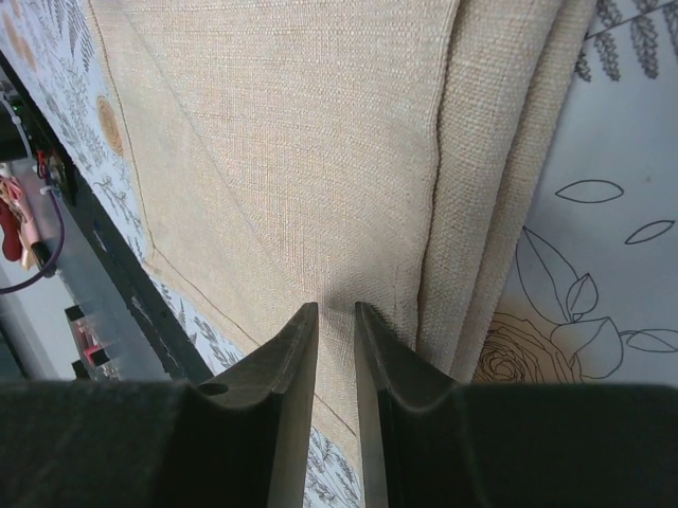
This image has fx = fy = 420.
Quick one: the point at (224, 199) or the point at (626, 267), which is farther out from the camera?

the point at (224, 199)

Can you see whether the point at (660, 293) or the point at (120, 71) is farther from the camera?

the point at (120, 71)

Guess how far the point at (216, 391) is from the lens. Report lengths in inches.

2.8 inches

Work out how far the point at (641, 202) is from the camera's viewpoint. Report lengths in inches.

3.1 inches

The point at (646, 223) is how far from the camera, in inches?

3.2 inches

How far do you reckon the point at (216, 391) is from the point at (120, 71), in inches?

8.6 inches

